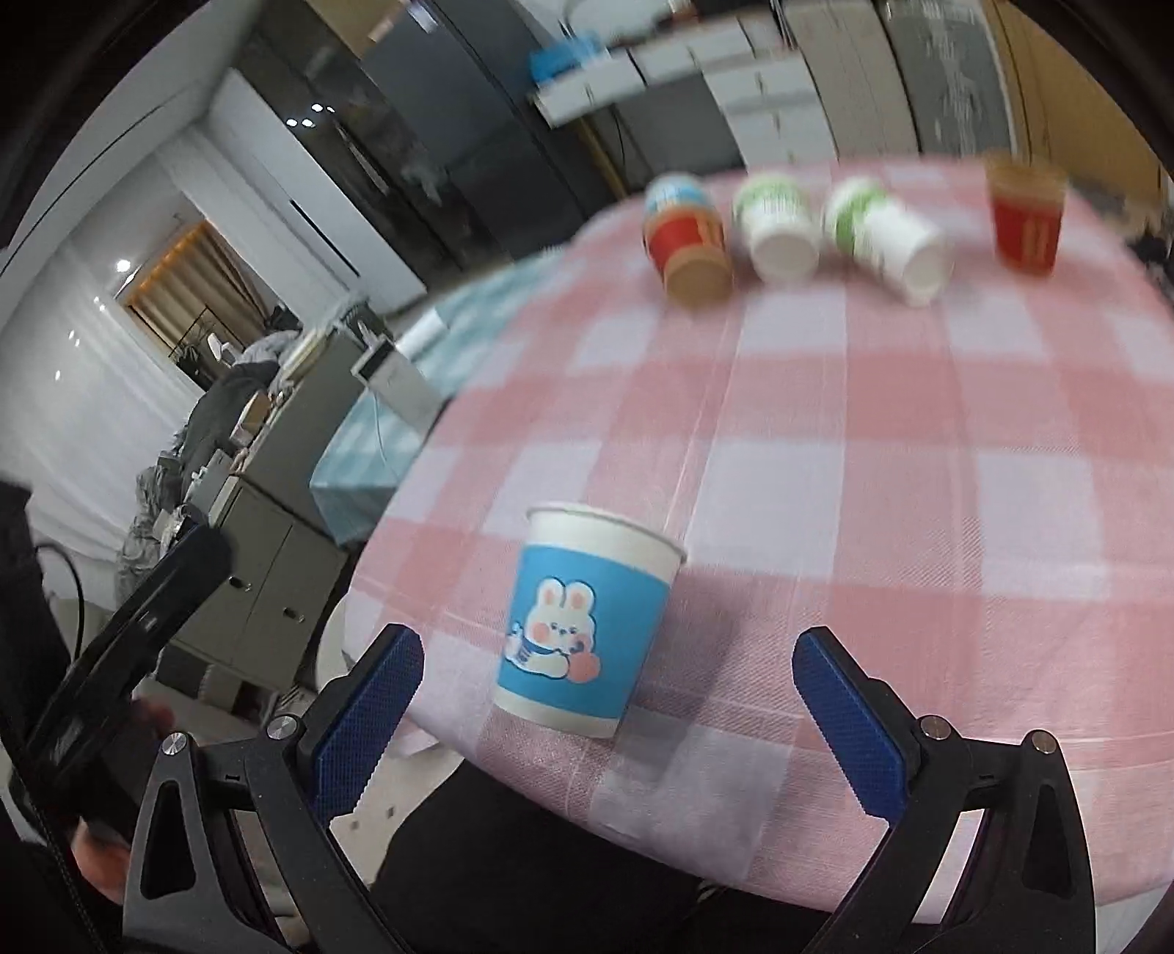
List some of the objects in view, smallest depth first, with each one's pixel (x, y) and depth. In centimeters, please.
blue paper cup: [593, 585]; 15.4 cm
green and white cup: [869, 226]; 21.8 cm
green and white cup: [773, 219]; 26.7 cm
red paper cup: [685, 245]; 29.7 cm
blue paper cup: [669, 191]; 36.0 cm
white box: [388, 374]; 57.1 cm
gray cabinet: [259, 625]; 86.8 cm

